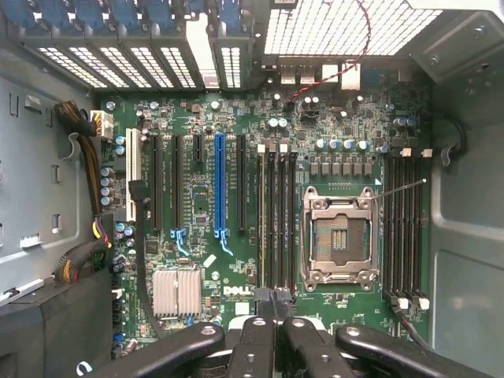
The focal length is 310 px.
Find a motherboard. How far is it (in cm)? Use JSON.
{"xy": [266, 183], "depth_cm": 30.2}
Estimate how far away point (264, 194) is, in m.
0.302
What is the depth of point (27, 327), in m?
0.179
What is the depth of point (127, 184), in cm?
28.3
